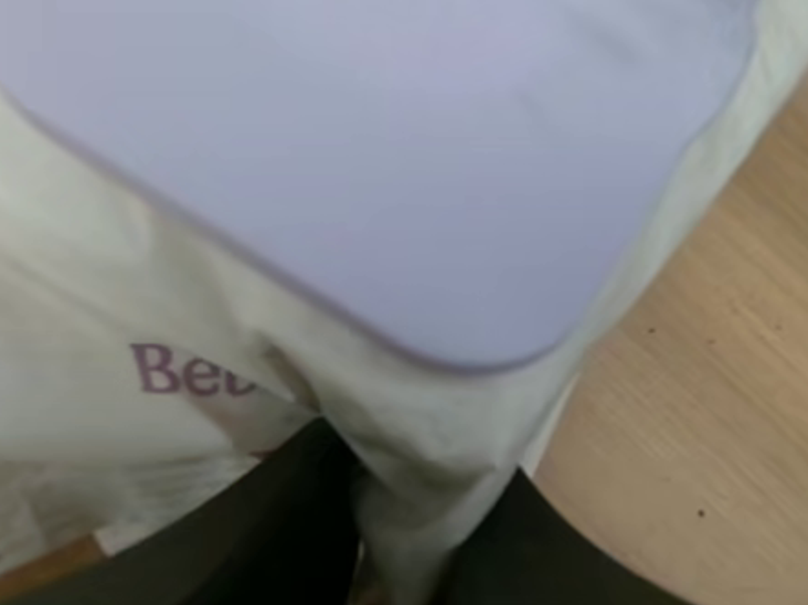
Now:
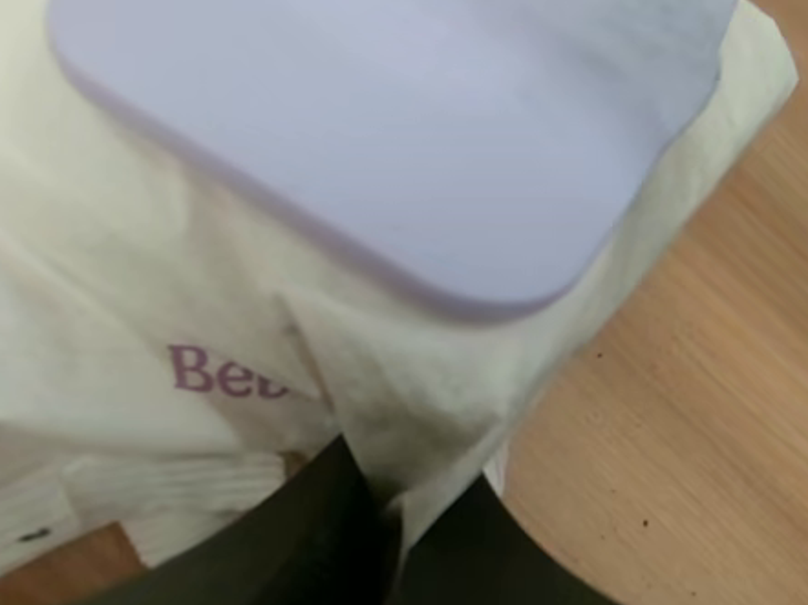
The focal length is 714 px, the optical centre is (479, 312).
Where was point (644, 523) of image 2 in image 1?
[700, 514]
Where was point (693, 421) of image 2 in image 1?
[755, 401]
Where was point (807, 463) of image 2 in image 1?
out of view
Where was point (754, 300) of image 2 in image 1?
out of view
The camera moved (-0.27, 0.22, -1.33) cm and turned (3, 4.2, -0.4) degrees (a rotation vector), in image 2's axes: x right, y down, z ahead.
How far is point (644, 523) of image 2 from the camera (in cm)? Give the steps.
Match in image 1: (700, 514)
Lens distortion: small
With the camera's turn undone = (700, 514) rotated by (-3, -4.2, 0.4) degrees = (645, 552)
Parallax in y = 552 - 523 = 29 px
Pixels from centre = 552 - 312 = 240 px
Depth = (focal length * move down - pixels from centre * move ahead) / parallax = (714 * 0.22 - 240 * (-1.33)) / 29 = (157.08 - (-319.2)) / 29 = 476.28 / 29 = 16.4 cm
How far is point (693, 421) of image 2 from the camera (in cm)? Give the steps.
Match in image 1: (755, 401)
Lens distortion: small
With the camera's turn undone = (755, 401) rotated by (-3, -4.2, 0.4) degrees = (698, 438)
Parallax in y = 438 - 421 = 17 px
Pixels from centre = 438 - 312 = 126 px
Depth = (focal length * move down - pixels from centre * move ahead) / parallax = (714 * 0.22 - 126 * (-1.33)) / 17 = (157.08 - (-167.58)) / 17 = 324.66 / 17 = 19.1 cm
